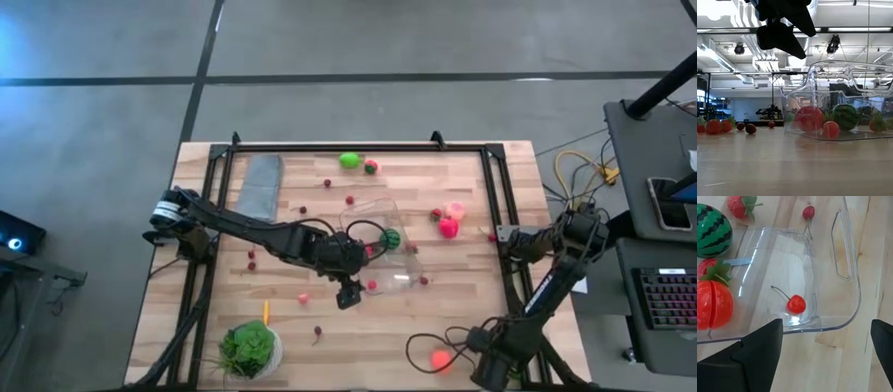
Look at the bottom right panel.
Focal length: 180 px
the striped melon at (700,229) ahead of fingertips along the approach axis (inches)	3.9
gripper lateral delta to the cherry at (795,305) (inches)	left 1.2
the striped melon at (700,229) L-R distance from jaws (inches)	left 5.0
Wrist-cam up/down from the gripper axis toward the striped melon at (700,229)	up
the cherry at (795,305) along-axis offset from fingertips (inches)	4.6
